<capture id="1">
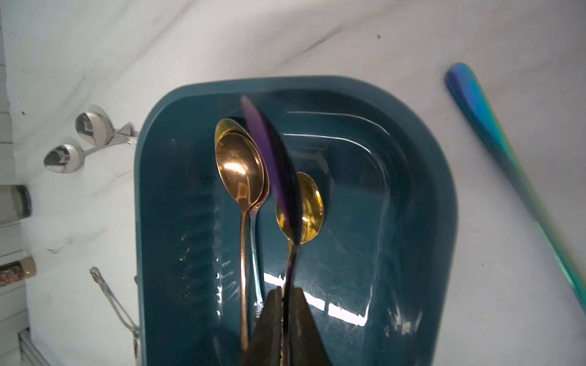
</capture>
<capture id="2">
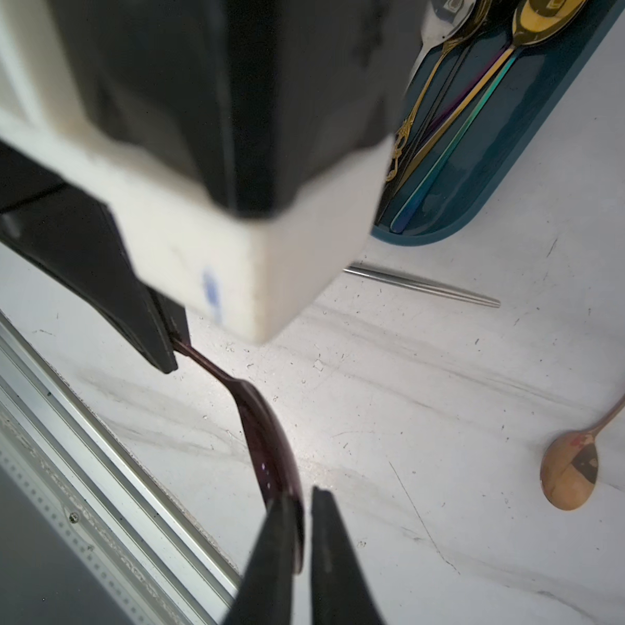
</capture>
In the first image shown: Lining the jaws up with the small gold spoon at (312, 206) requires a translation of 1.7 cm to the right and 1.5 cm up.
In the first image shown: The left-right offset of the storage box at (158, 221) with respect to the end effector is 8.9 cm to the left.
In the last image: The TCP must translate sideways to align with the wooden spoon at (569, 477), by 19.0 cm to the right.
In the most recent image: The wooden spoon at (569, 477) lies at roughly 24.9 cm from the camera.
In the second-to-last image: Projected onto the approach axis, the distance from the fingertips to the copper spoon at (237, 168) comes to 6.9 cm.
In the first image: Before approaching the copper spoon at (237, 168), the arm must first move 3.4 cm to the left and 3.3 cm up.
